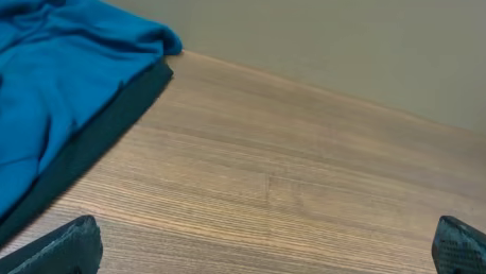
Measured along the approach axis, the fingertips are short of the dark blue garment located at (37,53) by 12.8 inches.
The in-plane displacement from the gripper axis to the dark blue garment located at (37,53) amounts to 11.0 inches to the left and 1.8 inches down.
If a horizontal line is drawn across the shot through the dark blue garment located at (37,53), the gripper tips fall below it.
